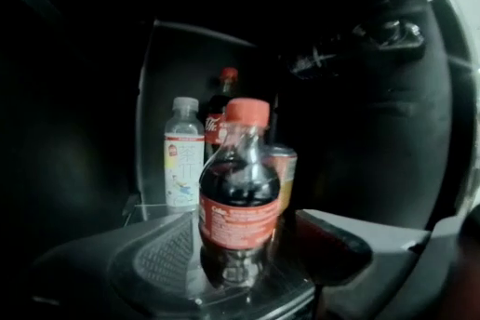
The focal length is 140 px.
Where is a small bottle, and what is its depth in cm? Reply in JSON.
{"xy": [184, 131], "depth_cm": 19.7}
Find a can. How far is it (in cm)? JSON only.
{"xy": [281, 156], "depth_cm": 21.4}
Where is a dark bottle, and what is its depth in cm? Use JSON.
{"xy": [215, 129], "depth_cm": 21.0}
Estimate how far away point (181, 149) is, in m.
0.193
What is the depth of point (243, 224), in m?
0.069
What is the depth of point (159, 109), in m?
0.213
